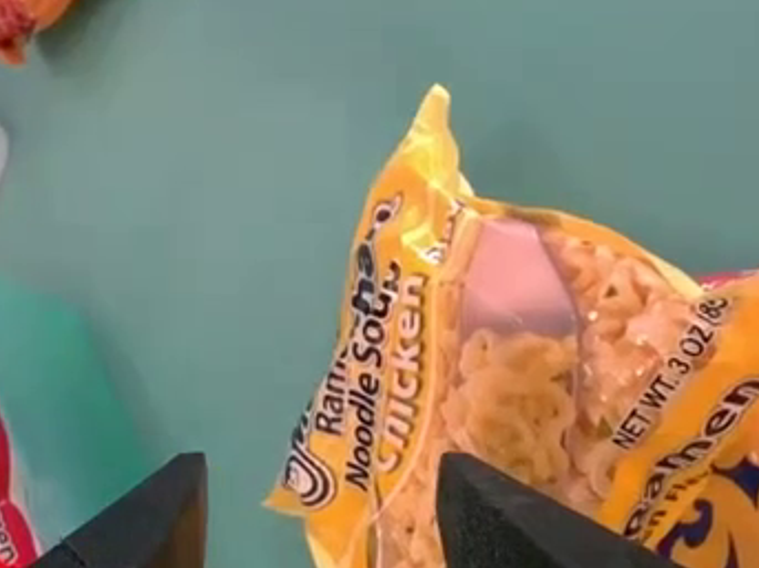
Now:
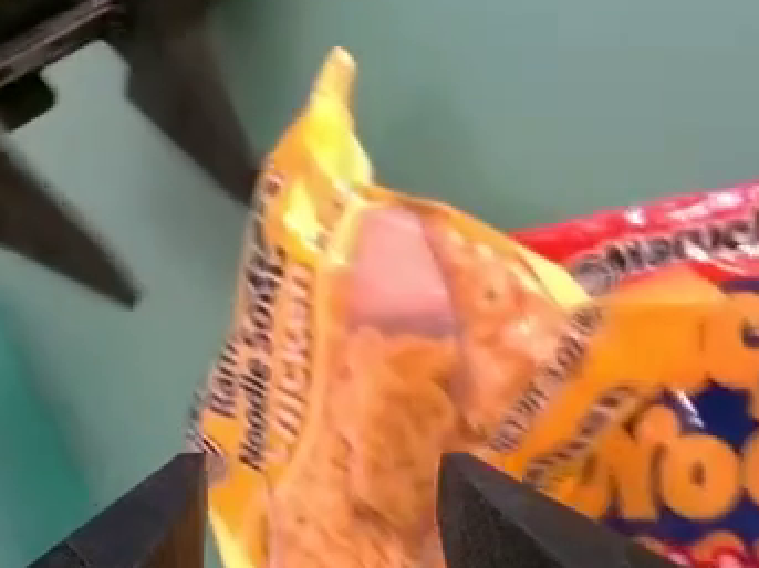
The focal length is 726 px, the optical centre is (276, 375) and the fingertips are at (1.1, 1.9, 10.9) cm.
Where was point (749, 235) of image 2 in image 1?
out of view
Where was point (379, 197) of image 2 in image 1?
[492, 209]
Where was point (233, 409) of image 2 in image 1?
[340, 427]
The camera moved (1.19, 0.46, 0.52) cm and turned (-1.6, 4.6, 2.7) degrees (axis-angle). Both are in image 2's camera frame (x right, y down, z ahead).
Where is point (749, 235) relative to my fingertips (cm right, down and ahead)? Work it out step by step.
In image 1: out of view, so can't triangulate
Estimated depth ≈ 13.0 cm
Right of the camera = (x − centre x) × depth ÷ focal length = (749 − 276) × 13.0 ÷ 726 = 8.5 cm
Down from the camera = (y − centre y) × depth ÷ focal length = (235 − 375) × 13.0 ÷ 726 = -2.5 cm
Offset = (right, down, depth) − fingertips = (8.5, -2.5, 13.0) − (1.1, 1.9, 10.9) = (7.4, -4.4, 2.1) cm
Would the fingertips close on that exact spot? no
